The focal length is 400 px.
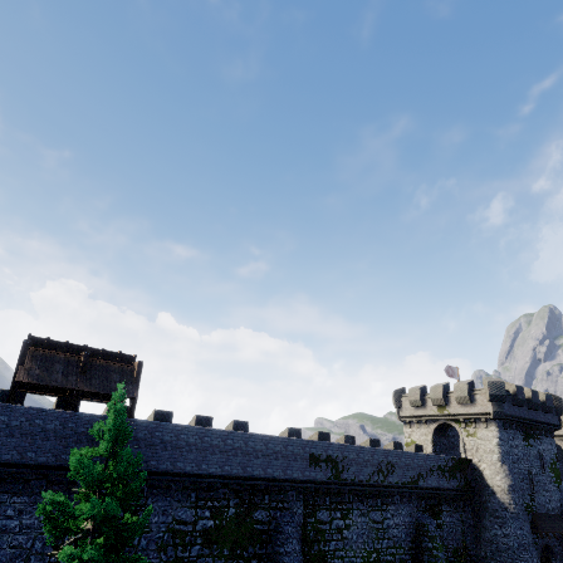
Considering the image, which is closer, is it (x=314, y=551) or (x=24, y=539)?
(x=24, y=539)

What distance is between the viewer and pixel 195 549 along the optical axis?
68.0 feet

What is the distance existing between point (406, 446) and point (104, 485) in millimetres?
36255

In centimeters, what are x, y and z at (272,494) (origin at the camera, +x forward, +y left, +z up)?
(2431, 67, -1346)

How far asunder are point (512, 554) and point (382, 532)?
36.3 feet

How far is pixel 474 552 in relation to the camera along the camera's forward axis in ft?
110

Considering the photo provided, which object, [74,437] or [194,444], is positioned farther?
[194,444]

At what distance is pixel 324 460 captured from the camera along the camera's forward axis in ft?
88.6

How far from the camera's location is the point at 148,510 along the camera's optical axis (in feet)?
42.0

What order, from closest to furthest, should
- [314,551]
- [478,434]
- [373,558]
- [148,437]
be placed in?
1. [148,437]
2. [314,551]
3. [373,558]
4. [478,434]

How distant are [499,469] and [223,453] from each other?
25076mm

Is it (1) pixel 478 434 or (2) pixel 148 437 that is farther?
(1) pixel 478 434

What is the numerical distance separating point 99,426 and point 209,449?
1030 cm

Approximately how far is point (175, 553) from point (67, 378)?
1099 cm

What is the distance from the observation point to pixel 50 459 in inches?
700

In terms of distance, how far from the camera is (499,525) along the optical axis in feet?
106

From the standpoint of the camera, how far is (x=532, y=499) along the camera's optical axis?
115 ft

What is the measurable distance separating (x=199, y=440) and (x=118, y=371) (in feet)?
20.2

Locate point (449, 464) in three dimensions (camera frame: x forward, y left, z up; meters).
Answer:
(34.29, -14.05, -15.66)

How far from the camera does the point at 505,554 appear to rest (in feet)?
102

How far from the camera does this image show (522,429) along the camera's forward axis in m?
37.5

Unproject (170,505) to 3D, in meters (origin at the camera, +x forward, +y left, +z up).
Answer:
(20.70, 6.15, -12.35)

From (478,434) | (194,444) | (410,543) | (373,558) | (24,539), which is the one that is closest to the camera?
(24,539)
